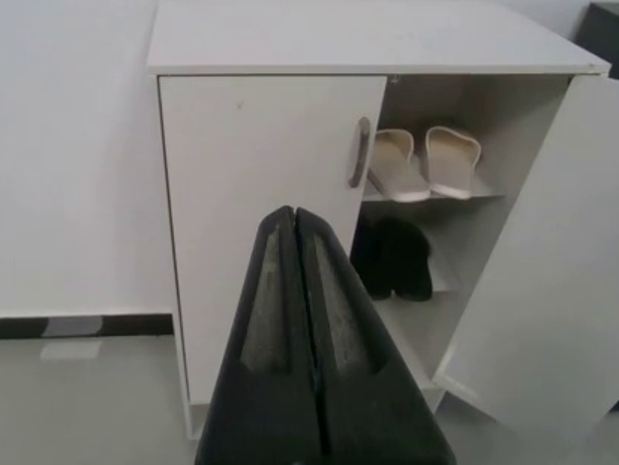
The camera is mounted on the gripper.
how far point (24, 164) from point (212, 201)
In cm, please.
about 42.9cm
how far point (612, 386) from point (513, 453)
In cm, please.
about 30.6cm
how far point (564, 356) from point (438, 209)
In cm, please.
about 32.8cm
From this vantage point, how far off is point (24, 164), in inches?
about 31.3in
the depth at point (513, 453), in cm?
about 103.7cm
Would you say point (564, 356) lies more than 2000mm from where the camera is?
nope
